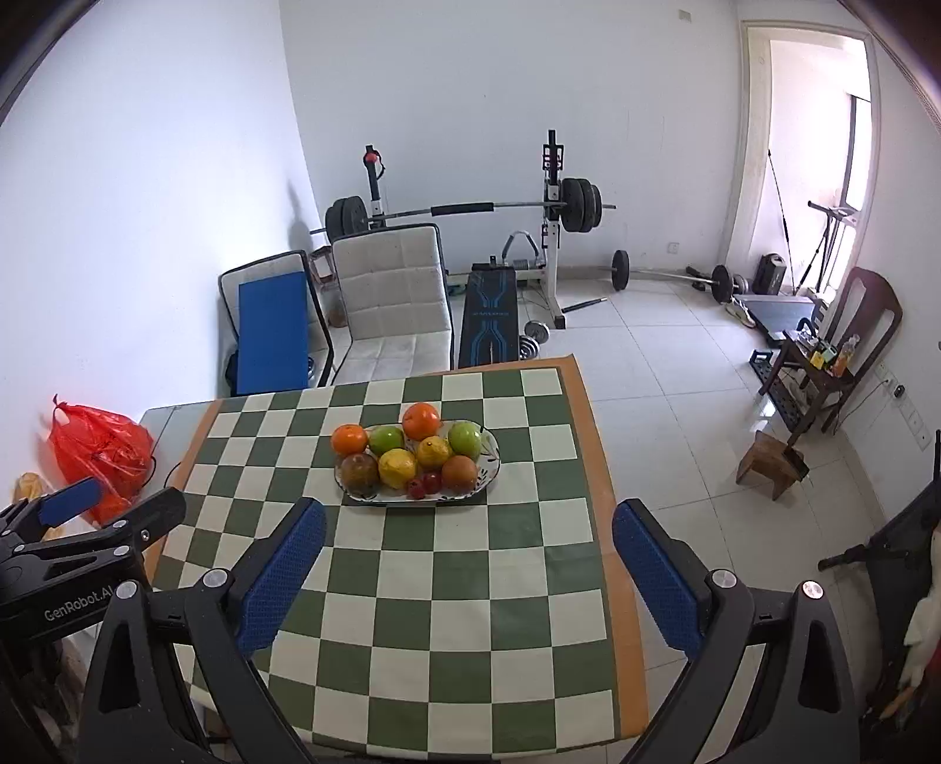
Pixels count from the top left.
In reality, the reddish orange fruit seen at <423, 420> is 6.3 cm wide.
The reddish orange fruit seen at <423, 420> lies at roughly 58.1 cm from the camera.
